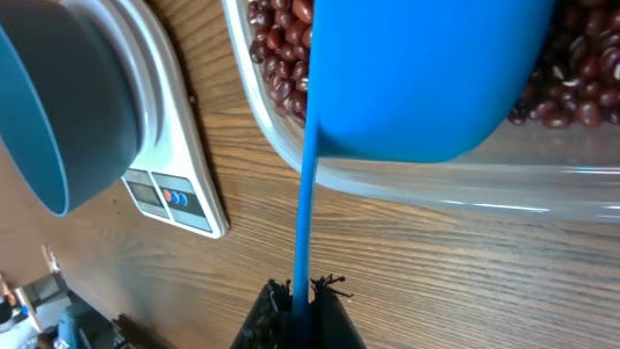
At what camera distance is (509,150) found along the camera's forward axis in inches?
6.27

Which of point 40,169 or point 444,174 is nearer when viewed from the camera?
point 444,174

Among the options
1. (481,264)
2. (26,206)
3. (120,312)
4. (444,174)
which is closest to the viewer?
(444,174)

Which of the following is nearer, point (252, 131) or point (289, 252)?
point (252, 131)

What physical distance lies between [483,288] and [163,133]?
0.251m

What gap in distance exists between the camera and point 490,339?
0.202m

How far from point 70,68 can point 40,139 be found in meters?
0.151

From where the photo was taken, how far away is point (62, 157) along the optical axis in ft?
0.752

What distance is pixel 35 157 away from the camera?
33.6cm

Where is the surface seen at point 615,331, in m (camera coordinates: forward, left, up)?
(0.160, -0.129, -0.066)

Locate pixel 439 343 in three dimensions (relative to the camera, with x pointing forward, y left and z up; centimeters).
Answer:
(22.7, -7.8, -10.1)

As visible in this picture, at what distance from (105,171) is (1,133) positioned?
13.9cm

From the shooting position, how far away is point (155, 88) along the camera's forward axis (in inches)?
10.92

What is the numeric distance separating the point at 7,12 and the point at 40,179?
0.161 meters

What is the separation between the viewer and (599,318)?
162mm

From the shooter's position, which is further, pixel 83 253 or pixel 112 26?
pixel 83 253

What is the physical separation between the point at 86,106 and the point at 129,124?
0.036 metres

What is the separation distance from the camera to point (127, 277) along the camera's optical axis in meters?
0.603

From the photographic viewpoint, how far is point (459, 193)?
0.348ft

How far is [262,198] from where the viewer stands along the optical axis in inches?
11.28

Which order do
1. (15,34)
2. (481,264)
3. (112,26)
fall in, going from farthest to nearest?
(112,26) → (15,34) → (481,264)

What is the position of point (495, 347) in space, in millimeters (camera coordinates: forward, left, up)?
(202, -99, -92)

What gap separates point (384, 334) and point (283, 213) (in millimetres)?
108
